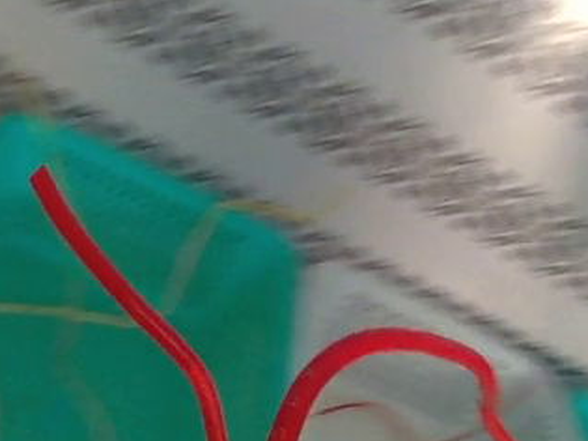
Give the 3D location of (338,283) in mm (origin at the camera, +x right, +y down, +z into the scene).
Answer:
(38, 54, 636)

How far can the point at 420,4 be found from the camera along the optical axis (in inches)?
21.84

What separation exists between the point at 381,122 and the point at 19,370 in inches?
13.40

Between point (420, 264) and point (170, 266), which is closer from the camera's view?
point (170, 266)

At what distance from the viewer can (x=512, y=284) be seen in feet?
2.269

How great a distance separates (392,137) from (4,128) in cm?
30.8

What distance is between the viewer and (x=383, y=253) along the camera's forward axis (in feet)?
2.242

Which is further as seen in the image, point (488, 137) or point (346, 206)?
point (346, 206)

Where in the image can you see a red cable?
(135, 311)

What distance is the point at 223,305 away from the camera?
0.625 meters

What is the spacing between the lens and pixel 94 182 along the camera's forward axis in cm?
58.7

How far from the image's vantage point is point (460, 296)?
70.3 cm

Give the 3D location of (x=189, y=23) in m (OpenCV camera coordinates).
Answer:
(-0.082, -0.154, 0.573)

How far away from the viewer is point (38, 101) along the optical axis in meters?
0.620

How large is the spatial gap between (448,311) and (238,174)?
0.802ft

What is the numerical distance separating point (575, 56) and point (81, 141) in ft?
1.270

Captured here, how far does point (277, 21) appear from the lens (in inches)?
22.35

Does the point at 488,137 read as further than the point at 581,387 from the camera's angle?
No
